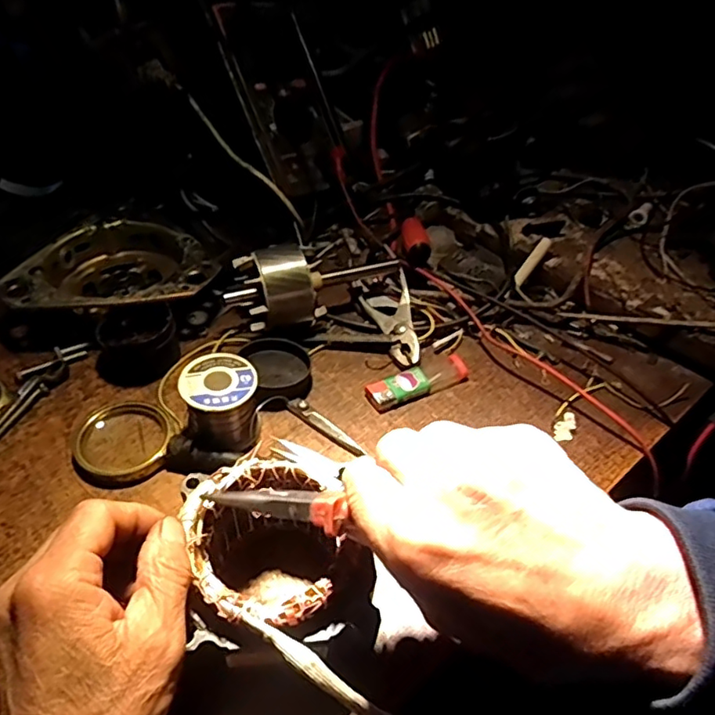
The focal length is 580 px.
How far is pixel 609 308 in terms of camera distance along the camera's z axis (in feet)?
1.688

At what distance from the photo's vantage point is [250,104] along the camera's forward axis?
575mm

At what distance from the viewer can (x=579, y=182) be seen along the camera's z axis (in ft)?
2.077

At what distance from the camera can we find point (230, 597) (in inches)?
10.22

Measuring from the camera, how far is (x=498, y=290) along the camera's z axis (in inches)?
20.92

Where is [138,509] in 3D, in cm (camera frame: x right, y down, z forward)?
(-10.8, 7.5, 27.5)

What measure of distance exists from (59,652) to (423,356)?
347 millimetres

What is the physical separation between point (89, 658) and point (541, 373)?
380 millimetres

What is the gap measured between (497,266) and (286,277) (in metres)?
0.214

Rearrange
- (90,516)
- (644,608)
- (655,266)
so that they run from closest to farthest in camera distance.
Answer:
(644,608)
(90,516)
(655,266)

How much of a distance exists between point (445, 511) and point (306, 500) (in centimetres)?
8.2

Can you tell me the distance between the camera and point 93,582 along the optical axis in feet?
0.755

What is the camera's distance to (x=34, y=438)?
15.96 inches

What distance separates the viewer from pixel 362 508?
0.751 feet

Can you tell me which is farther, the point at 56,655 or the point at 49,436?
the point at 49,436

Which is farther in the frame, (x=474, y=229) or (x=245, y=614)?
(x=474, y=229)

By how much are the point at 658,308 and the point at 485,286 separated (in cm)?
13.9

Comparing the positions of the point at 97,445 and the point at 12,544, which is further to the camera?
the point at 97,445

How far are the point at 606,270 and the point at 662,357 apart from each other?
0.091 meters

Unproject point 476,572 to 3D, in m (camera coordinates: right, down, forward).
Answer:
(0.041, 0.075, 0.198)

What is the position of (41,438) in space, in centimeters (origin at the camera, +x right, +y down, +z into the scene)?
(-22.6, 5.8, 40.5)

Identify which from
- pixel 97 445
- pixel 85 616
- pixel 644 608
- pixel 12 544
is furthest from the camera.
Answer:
pixel 97 445

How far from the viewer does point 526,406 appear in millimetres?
456
